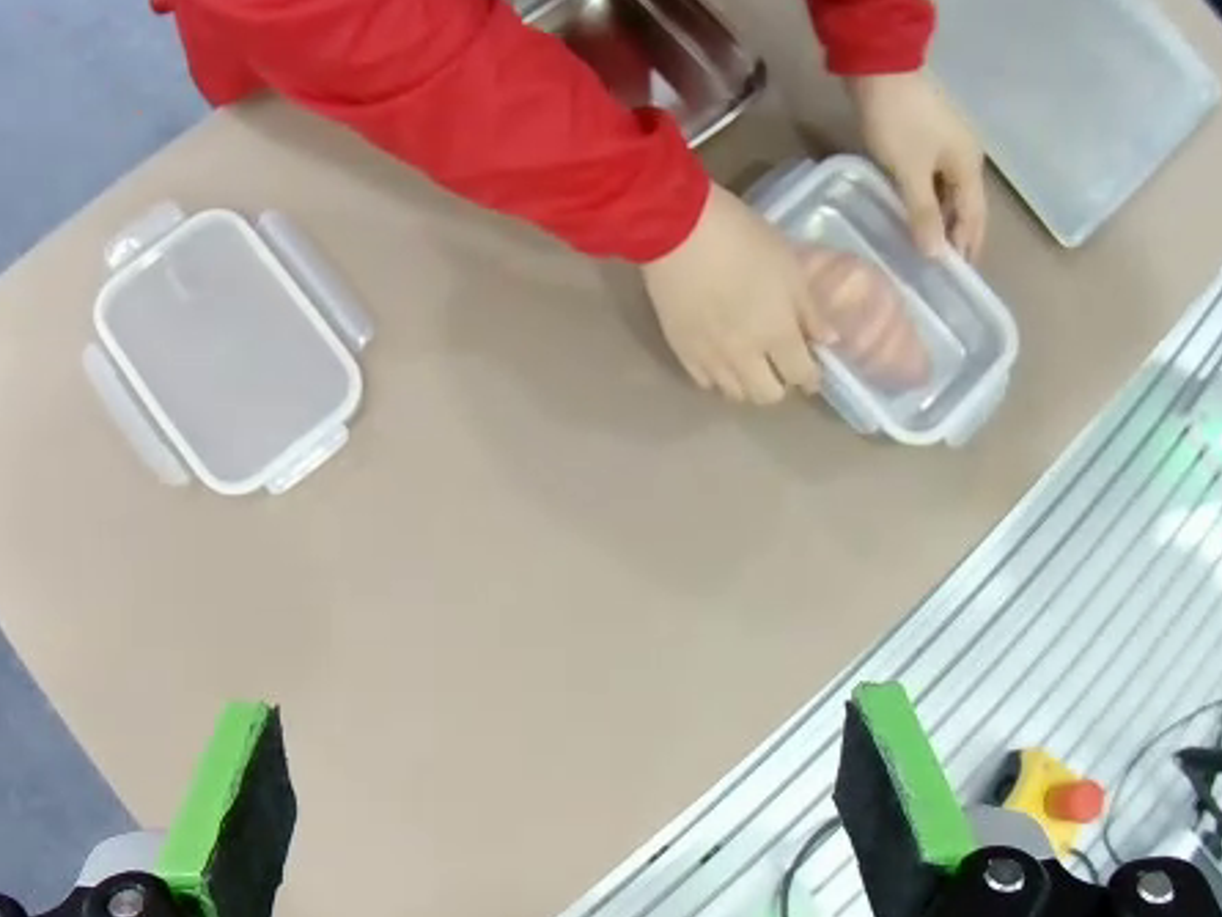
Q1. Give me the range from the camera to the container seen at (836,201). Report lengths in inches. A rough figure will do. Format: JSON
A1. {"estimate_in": 27}

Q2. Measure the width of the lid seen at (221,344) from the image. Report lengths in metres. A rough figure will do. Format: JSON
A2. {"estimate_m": 0.13}

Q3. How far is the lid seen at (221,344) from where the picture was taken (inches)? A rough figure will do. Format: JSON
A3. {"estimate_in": 26}

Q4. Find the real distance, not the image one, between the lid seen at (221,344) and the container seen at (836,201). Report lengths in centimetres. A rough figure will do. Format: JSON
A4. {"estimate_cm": 45}

